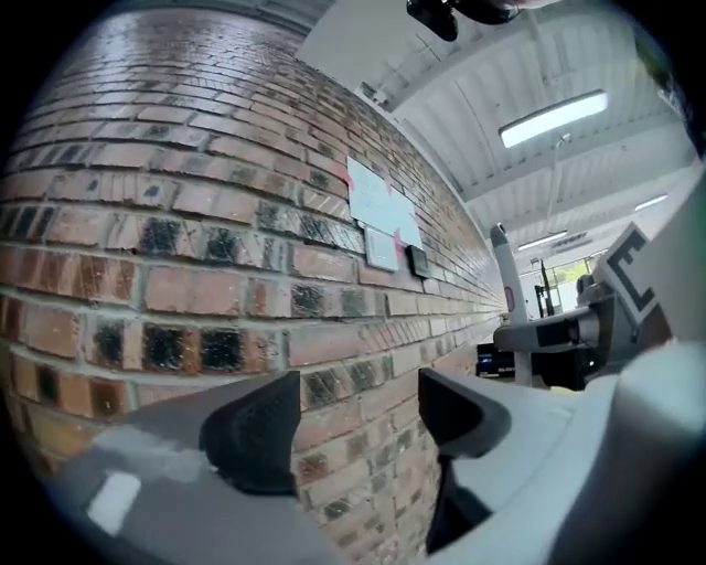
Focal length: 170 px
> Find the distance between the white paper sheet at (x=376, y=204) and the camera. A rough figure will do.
I'd estimate 399 mm.
